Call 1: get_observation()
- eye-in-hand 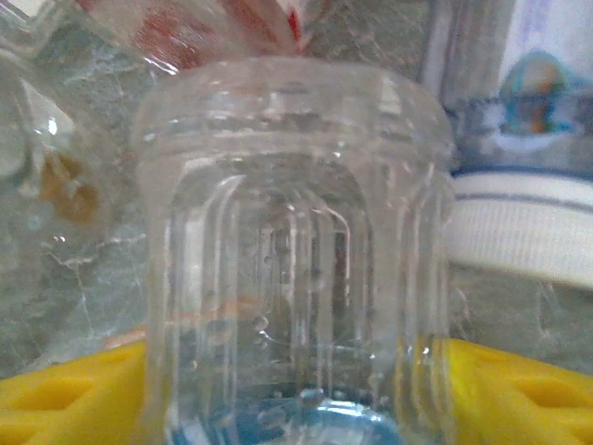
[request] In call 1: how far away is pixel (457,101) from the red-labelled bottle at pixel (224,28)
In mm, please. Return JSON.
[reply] {"estimate_mm": 78}
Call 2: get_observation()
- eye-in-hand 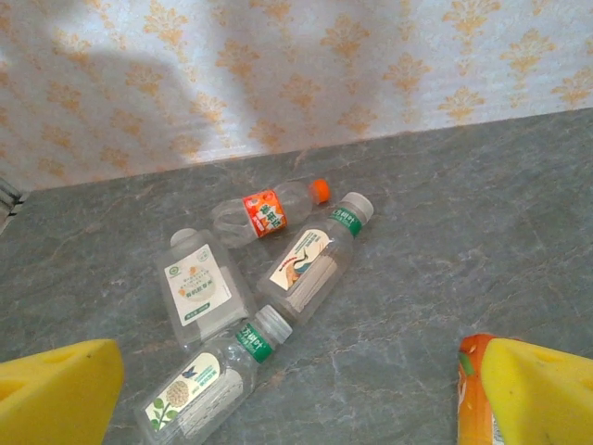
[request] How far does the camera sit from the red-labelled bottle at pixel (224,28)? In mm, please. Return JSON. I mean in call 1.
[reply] {"estimate_mm": 118}
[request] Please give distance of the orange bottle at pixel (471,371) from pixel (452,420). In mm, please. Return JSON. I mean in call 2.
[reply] {"estimate_mm": 62}
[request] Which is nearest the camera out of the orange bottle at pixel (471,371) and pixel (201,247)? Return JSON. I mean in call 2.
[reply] {"estimate": "orange bottle at pixel (471,371)"}
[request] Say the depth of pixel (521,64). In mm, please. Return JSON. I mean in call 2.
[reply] {"estimate_mm": 448}
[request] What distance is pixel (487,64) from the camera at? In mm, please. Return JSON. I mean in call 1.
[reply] {"estimate_mm": 108}
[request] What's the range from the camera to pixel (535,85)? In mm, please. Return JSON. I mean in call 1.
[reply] {"estimate_mm": 106}
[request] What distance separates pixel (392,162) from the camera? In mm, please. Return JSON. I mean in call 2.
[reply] {"estimate_mm": 514}
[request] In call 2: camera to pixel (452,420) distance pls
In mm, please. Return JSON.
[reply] {"estimate_mm": 316}
